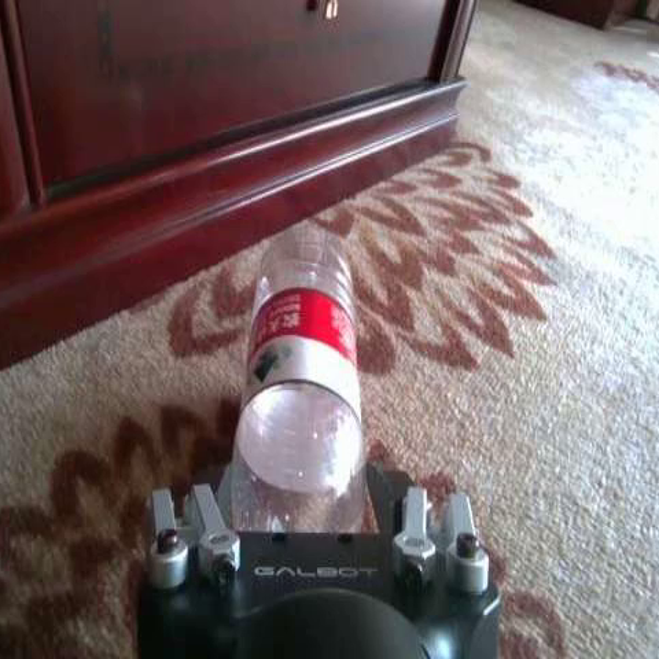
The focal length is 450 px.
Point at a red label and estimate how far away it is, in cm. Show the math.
Location: (295, 312)
Opposite edges: (256, 320), (352, 327)
Apparent span = √((352 - 256)² + (327 - 320)²) = 96 px
True span ≈ 5.2 cm
Distance from the camera = focal length × true span / apparent span = 450 × 5.2 / 96 = 24.4 cm
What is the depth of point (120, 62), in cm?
27.3
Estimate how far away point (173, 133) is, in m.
0.32
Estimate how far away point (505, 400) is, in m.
0.32
